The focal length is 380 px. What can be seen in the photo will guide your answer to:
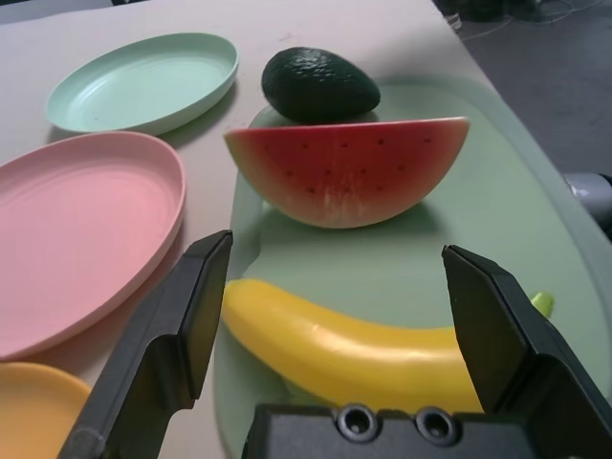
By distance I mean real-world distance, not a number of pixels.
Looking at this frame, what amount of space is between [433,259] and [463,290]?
11.1cm

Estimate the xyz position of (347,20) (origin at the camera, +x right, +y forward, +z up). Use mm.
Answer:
(52, 468, 262)

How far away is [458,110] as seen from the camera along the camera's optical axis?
0.308 m

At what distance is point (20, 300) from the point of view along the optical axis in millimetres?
242

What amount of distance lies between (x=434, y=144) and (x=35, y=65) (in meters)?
0.570

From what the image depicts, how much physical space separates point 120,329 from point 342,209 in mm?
149

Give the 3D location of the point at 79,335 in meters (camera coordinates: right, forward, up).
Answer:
(-0.134, 0.224, -0.062)

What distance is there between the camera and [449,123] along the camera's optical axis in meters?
0.200

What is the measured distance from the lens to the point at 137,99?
0.404 metres

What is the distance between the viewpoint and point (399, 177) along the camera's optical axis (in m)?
0.217

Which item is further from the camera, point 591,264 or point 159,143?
point 159,143

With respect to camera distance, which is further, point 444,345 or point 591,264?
point 591,264

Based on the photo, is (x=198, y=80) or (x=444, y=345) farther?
(x=198, y=80)

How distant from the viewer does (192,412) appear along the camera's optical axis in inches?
7.32

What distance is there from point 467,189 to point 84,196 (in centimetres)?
28.8

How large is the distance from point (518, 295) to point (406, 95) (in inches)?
11.13

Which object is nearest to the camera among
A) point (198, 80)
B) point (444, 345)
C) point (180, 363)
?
point (180, 363)

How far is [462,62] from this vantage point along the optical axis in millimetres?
363

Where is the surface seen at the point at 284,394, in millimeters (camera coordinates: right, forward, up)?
(-10, 181, -78)

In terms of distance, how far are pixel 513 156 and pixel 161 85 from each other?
0.357 meters

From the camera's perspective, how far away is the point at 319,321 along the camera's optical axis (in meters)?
0.162

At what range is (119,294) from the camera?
210mm

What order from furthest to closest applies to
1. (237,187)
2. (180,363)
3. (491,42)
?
(491,42) > (237,187) > (180,363)
